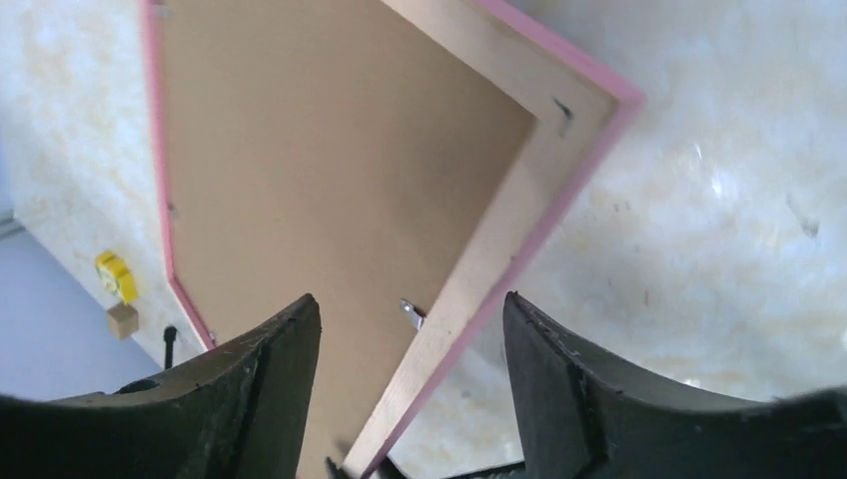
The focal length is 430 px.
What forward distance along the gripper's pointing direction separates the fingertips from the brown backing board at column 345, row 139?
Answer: 149 mm
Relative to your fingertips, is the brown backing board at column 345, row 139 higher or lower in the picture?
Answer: higher
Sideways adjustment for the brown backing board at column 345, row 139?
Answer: left: 46 mm
